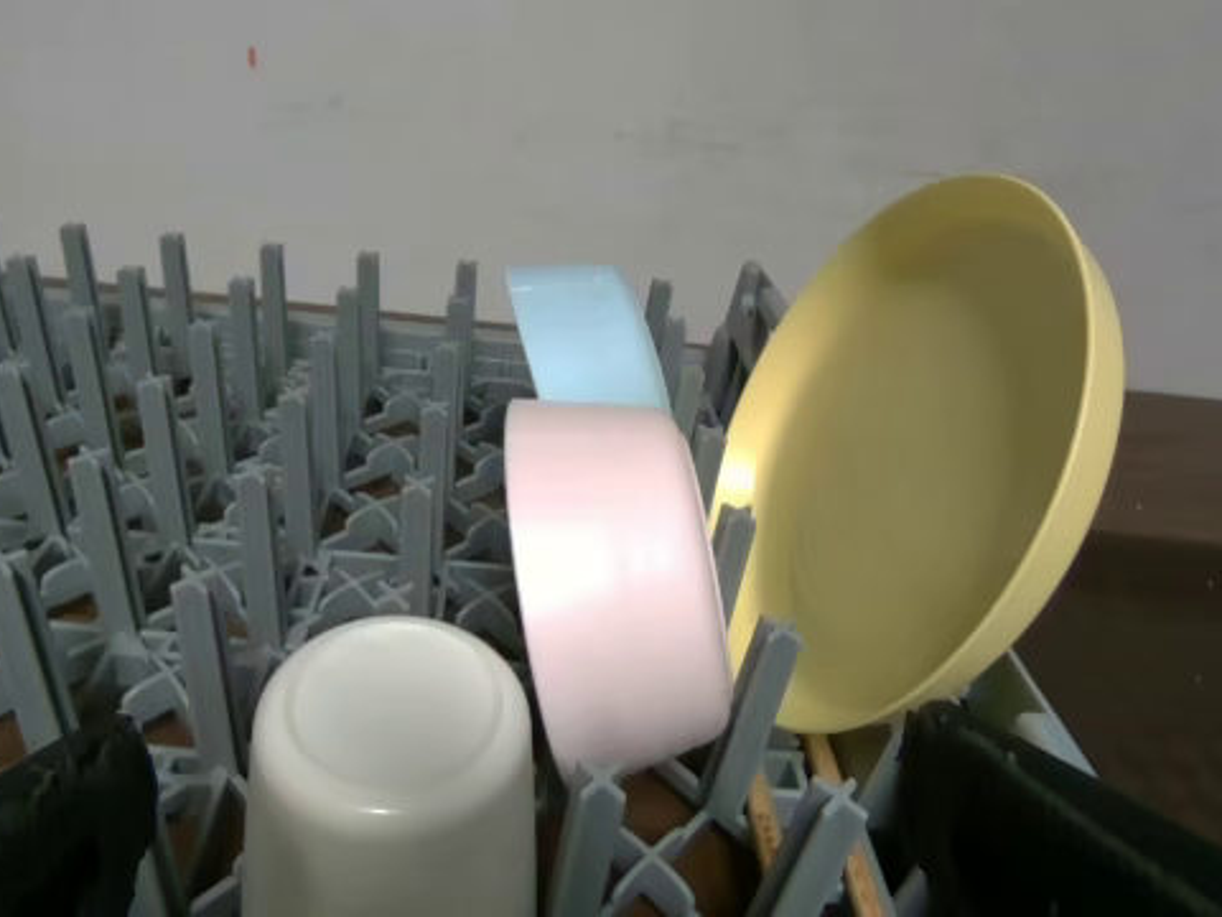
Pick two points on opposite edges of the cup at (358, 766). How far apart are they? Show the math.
True span ≈ 5.7 cm
Edges: (250, 766), (533, 766)
Span in the image = 533 − 250 = 283 px
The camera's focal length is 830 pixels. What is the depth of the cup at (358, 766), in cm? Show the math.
Depth = focal length × true span / span in the image = 830 × 5.7 / 283 = 16.7 cm
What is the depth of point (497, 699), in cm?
17.7
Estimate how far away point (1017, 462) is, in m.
0.217
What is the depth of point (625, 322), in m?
0.306
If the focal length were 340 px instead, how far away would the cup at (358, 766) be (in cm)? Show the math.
Depth = focal length × true span / span in the image = 340 × 5.7 / 283 = 6.8 cm
